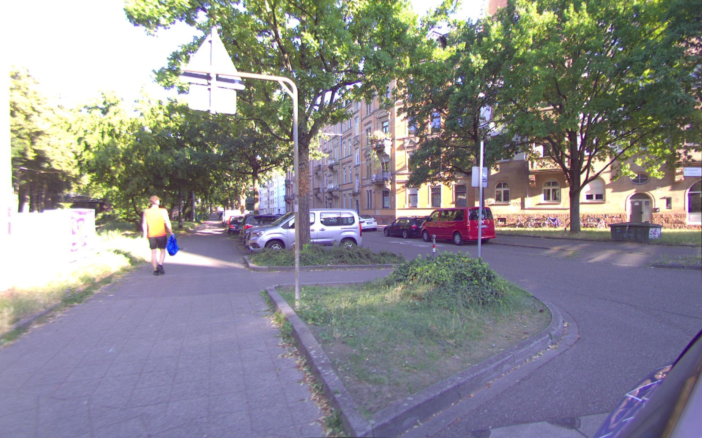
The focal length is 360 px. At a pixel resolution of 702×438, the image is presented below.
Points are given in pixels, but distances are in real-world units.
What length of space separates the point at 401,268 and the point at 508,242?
521 inches

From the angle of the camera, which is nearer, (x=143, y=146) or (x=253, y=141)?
(x=253, y=141)

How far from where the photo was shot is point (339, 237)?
1363 cm

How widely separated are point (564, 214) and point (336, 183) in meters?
31.2

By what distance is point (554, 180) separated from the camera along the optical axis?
3030 centimetres

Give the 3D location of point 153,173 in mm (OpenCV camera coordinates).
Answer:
(-12658, -2619, 23825)

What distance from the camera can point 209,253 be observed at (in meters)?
13.2

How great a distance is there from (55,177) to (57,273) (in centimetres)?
6290

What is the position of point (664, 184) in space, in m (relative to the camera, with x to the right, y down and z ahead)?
(22.95, -2.10, 26.14)

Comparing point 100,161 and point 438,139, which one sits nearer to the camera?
point 100,161

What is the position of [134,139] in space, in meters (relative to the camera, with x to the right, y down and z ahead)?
(-12.69, -4.31, 21.72)

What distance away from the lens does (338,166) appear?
53.8 m

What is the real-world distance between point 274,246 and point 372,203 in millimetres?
31832

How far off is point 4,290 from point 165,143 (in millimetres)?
20740

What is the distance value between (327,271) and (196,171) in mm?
19999

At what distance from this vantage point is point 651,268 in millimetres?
9967

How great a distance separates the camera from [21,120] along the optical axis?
1318 inches

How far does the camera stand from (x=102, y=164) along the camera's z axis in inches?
828

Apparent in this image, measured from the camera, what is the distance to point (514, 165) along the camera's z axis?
104ft

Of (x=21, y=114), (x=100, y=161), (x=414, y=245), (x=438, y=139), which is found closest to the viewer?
(x=414, y=245)

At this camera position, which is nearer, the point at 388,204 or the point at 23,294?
the point at 23,294

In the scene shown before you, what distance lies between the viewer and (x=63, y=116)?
2231 cm

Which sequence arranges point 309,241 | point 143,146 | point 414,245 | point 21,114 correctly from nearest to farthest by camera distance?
point 309,241
point 414,245
point 143,146
point 21,114
